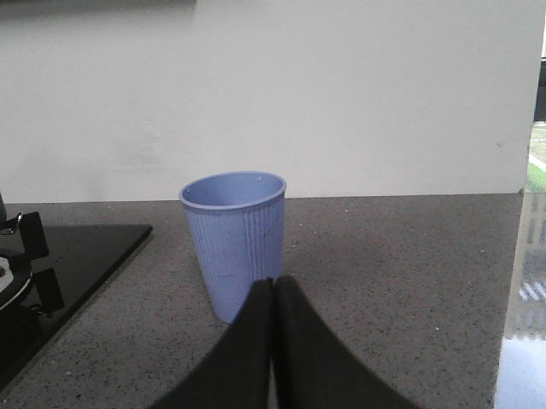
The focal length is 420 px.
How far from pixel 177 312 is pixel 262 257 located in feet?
0.34

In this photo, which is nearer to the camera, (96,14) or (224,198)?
(224,198)

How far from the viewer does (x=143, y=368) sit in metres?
0.30

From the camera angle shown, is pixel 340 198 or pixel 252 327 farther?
pixel 340 198

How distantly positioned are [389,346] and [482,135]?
34.7 centimetres

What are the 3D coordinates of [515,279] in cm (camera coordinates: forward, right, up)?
(39.0, 22.1, -7.8)

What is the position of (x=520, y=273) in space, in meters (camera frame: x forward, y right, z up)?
(0.401, 0.233, -0.074)

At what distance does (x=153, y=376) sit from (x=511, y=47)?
51.2cm

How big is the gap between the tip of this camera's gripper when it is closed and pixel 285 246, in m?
0.35

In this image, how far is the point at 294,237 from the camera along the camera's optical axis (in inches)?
19.29

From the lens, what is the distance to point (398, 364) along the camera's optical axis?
0.29 meters

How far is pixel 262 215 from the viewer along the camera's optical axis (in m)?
0.30

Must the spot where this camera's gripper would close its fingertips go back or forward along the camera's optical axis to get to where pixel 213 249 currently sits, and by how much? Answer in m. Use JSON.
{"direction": "forward", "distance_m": 0.189}

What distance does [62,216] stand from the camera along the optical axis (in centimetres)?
59.5

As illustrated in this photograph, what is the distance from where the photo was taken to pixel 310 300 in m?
0.37

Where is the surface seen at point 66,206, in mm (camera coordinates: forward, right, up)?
(632, -314, -17)

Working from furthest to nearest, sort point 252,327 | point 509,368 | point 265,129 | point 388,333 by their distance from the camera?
point 265,129
point 388,333
point 509,368
point 252,327

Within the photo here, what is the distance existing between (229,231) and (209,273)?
0.05 metres

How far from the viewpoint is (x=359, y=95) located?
0.54 meters

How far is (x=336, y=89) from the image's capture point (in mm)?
535

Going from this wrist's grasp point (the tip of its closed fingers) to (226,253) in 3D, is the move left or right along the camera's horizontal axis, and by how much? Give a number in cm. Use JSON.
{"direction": "left", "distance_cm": 3.7}

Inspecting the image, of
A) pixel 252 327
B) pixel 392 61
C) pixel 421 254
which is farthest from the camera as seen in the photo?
pixel 392 61

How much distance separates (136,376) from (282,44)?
15.86 inches

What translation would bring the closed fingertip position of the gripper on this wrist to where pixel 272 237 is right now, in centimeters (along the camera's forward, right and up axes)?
(19.6, -0.3, 0.0)

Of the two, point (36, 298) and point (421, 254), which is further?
point (421, 254)

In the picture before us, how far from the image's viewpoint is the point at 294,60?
52.8 centimetres
